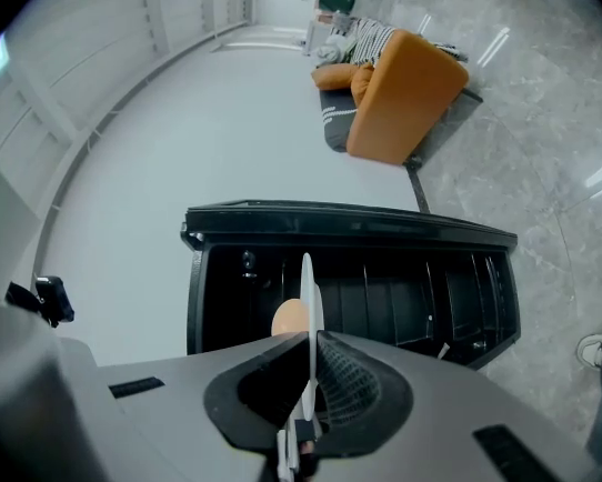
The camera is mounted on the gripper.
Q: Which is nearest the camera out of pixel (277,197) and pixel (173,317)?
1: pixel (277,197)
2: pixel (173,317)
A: 2
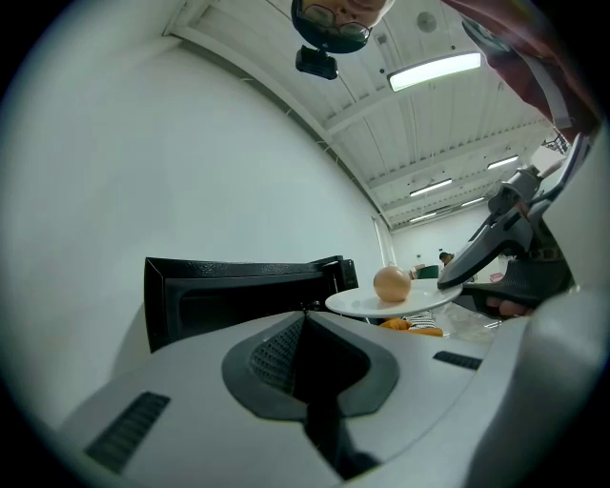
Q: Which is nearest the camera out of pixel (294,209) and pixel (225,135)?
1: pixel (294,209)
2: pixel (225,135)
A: 2
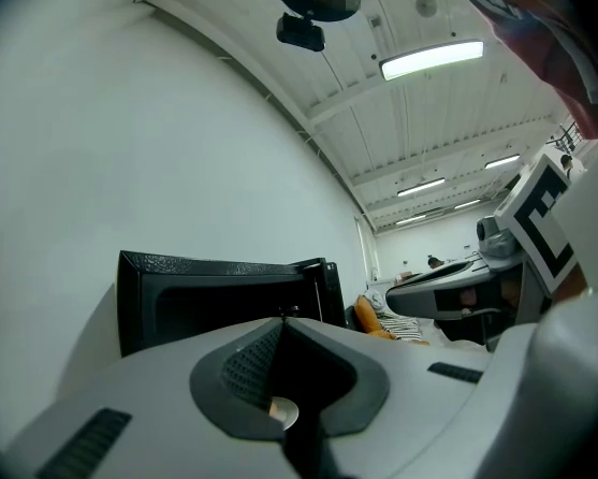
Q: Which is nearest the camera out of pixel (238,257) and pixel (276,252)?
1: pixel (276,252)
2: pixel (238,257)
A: 2
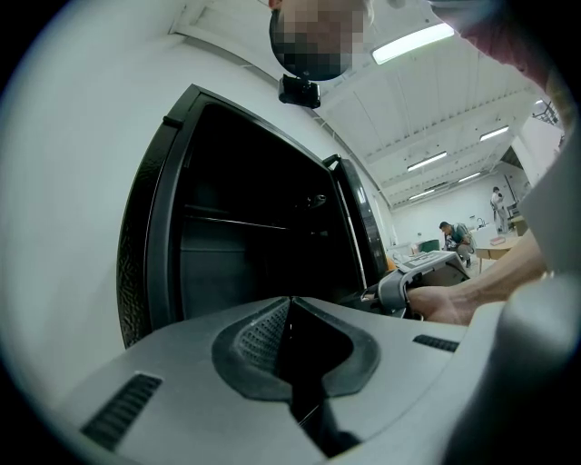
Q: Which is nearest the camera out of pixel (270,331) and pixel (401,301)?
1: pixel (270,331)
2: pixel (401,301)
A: 1
